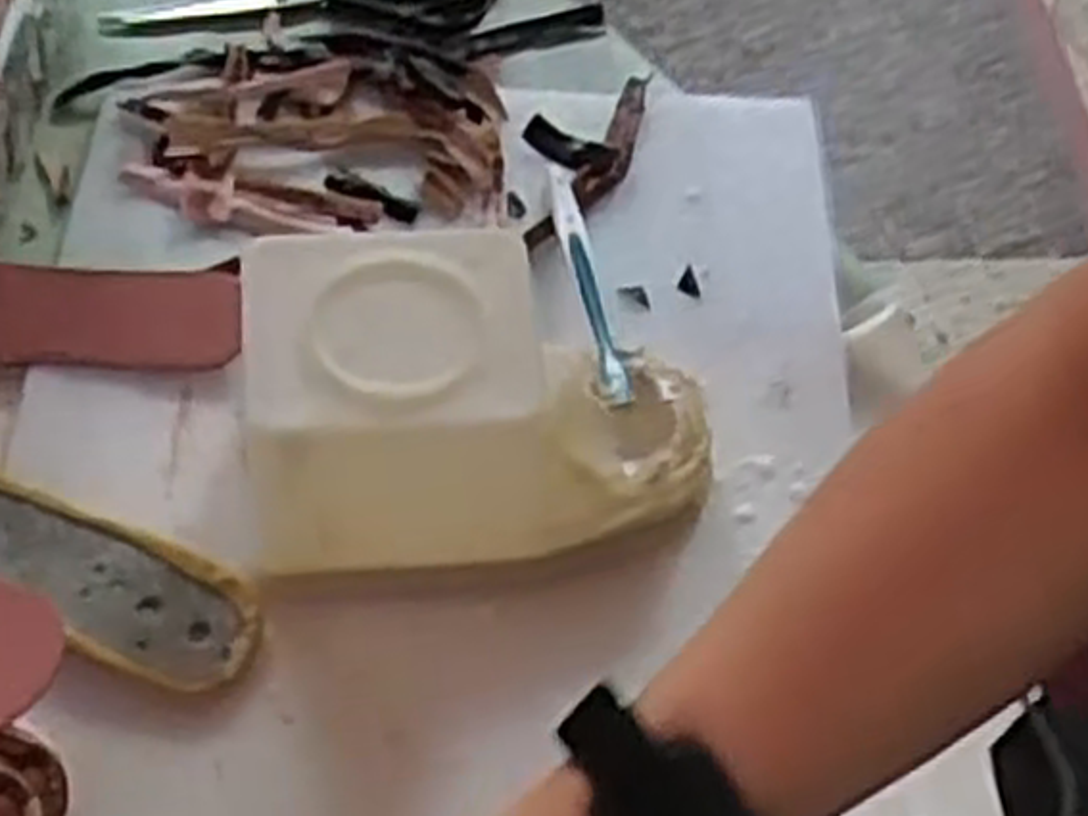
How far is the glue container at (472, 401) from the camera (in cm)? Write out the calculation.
Opposite edges: (239, 401), (704, 401)
Physical span ≈ 18.7 cm
Span in pixels = 704 − 239 = 465 px
Focal length ≈ 1510 px
Distance from the camera = focal length × physical span ÷ span in pixels = 1510 × 18.7 ÷ 465 = 60.7 cm
